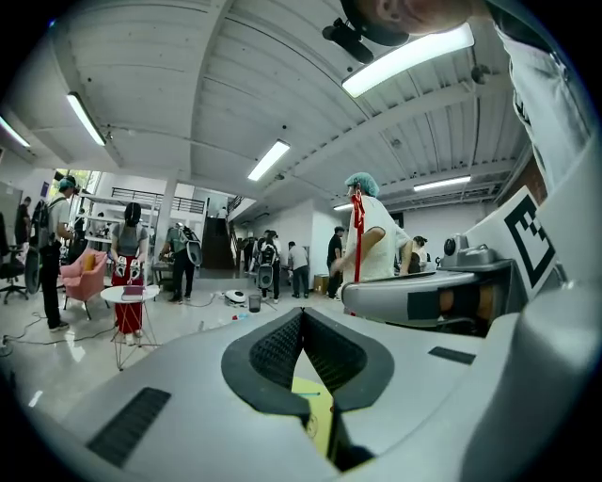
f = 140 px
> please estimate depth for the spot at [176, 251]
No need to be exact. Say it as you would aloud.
two hundred twenty-three centimetres
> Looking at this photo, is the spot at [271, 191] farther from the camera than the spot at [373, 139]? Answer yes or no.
yes
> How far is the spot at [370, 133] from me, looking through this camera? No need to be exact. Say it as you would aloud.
one hundred sixty-nine centimetres
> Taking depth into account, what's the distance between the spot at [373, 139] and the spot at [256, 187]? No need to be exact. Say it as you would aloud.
three hundred forty-eight centimetres
